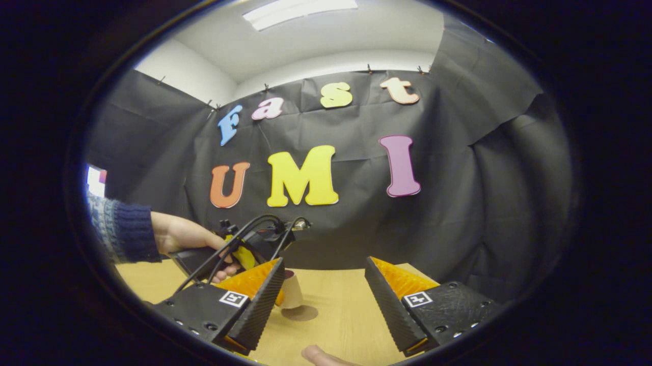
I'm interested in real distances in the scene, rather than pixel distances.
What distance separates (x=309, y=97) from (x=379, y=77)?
1.091 ft

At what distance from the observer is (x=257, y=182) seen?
0.576 meters

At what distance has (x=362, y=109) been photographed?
0.531 m

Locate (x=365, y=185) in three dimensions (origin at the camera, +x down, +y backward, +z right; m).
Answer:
(-0.005, -0.481, 0.116)

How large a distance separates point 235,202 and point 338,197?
41.5cm

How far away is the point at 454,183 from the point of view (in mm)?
413

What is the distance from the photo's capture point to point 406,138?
46.4cm

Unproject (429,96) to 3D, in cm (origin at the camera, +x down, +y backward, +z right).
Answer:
(-40.3, -44.2, 39.7)

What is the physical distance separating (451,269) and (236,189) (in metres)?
0.915

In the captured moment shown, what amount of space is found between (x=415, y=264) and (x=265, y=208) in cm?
57.0

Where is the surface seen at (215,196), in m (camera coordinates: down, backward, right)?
(0.048, -0.605, -0.503)

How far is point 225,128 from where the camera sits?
25.98 inches

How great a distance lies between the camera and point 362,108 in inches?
20.92

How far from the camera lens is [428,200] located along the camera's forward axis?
0.439 metres

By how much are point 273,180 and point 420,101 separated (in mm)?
647

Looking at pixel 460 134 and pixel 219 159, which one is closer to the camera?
pixel 460 134

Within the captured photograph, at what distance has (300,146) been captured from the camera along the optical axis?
1.827ft

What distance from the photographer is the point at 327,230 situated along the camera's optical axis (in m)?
0.497

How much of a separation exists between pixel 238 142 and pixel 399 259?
824 mm

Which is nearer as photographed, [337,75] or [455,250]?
[455,250]
